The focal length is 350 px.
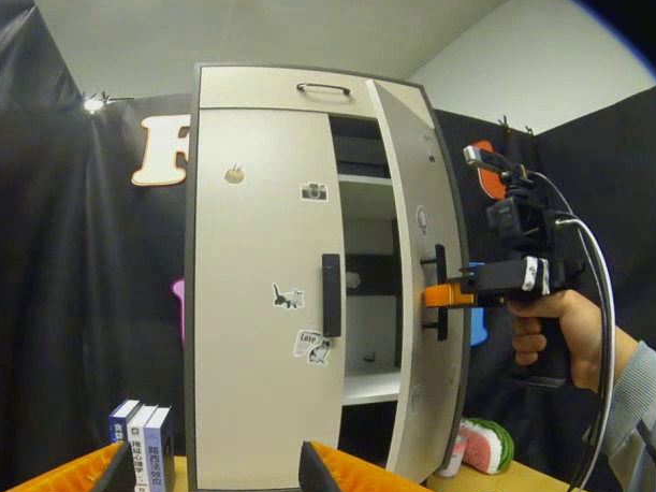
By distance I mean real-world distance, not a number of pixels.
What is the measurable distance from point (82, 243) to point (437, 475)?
1.319 metres

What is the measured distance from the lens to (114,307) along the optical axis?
870 millimetres

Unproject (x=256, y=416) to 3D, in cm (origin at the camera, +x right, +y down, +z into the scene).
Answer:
(-10.3, 31.4, 48.8)

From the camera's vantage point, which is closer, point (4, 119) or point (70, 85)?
point (4, 119)

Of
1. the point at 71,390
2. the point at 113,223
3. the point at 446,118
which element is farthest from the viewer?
the point at 446,118

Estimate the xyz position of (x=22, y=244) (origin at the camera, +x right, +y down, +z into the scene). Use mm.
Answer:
(-674, -34, 549)

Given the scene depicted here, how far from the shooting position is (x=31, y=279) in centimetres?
58.0

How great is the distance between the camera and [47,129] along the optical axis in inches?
25.75

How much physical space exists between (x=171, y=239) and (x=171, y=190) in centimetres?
18.5

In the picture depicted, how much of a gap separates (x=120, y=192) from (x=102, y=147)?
0.224 m

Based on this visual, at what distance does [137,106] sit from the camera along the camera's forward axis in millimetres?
1049

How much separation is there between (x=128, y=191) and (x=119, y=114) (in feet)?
1.255

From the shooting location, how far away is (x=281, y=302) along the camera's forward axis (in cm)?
54.4

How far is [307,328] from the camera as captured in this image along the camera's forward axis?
21.59 inches

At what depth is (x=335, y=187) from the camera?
63.0 cm

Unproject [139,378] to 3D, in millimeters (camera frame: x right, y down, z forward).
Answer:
(-558, 456, 850)

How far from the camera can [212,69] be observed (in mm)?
629

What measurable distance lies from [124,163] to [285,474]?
111.6 centimetres

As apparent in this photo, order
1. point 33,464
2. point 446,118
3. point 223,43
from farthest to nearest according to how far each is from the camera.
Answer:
1. point 223,43
2. point 446,118
3. point 33,464

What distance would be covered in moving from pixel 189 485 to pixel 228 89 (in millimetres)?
866

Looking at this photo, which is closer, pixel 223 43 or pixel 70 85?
pixel 70 85

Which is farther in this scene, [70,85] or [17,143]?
[70,85]

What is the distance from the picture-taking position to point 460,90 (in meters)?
2.175
